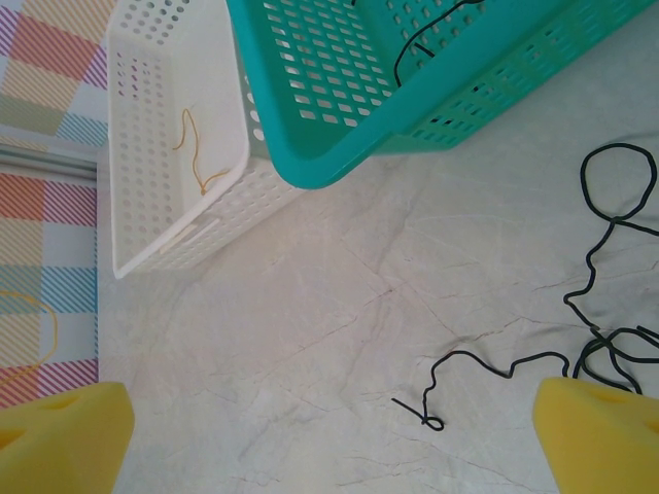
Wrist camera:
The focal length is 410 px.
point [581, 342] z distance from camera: 7.3 inches
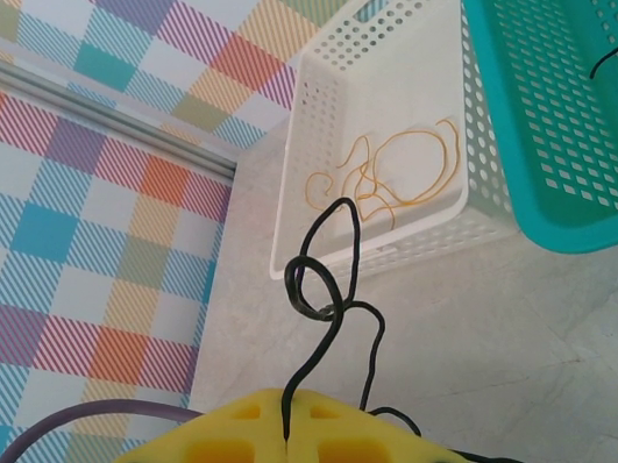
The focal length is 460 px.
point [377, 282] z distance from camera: 19.0 inches
